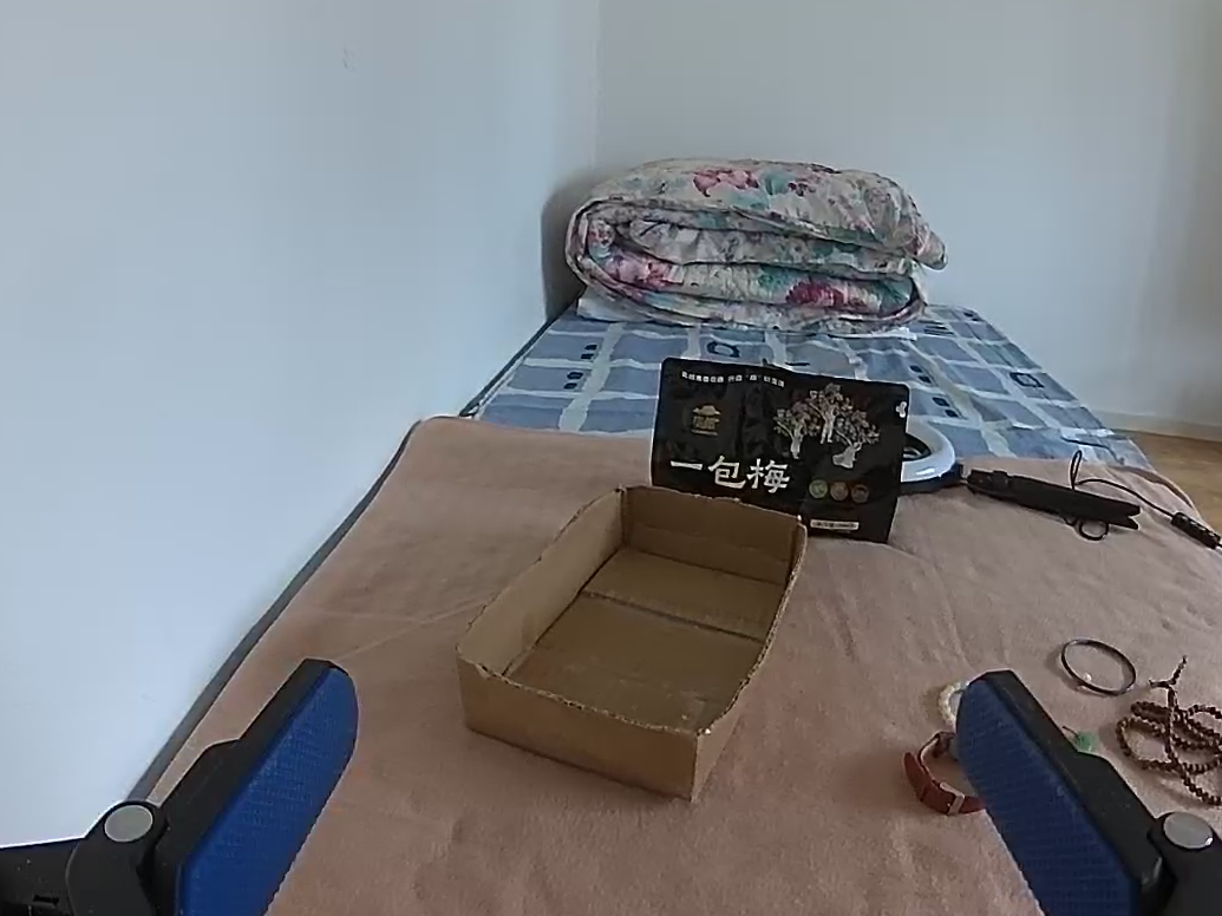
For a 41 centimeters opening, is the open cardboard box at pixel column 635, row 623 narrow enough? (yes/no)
yes
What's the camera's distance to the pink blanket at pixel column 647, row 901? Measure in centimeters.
33.2 centimeters
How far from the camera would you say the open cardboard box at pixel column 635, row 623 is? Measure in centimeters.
54.0 centimeters
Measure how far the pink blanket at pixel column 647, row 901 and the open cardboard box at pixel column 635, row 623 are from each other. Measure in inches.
9.3 inches
